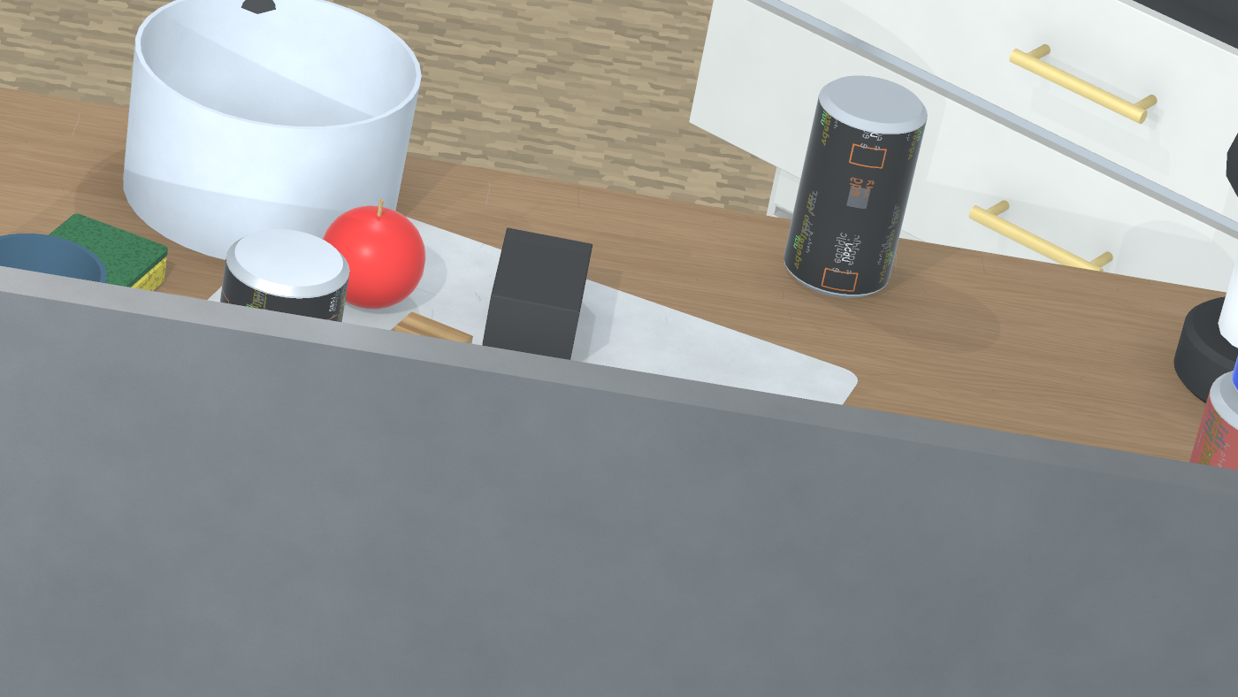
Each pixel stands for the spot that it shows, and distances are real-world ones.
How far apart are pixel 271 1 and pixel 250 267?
1.215ft

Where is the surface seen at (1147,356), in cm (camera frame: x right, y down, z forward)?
(32.1, 0.5, 248.7)

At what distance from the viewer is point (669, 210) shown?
2541mm

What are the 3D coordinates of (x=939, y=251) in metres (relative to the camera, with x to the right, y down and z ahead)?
(0.200, -0.060, 2.555)

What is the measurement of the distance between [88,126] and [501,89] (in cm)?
163.5

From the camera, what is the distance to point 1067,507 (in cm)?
175.9

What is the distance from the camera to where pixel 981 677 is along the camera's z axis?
1807 millimetres

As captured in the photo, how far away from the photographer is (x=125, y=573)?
1797 millimetres

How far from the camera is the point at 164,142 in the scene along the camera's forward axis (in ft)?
7.82

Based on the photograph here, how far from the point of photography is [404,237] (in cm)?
235.7

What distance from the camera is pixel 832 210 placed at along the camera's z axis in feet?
8.05

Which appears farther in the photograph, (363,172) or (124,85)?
(124,85)

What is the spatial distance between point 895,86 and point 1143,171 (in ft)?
1.96

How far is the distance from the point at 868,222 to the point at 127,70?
1710 millimetres

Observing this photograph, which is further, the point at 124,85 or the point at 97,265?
the point at 124,85

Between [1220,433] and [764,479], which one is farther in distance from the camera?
[1220,433]

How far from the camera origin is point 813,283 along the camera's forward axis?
248.1 cm
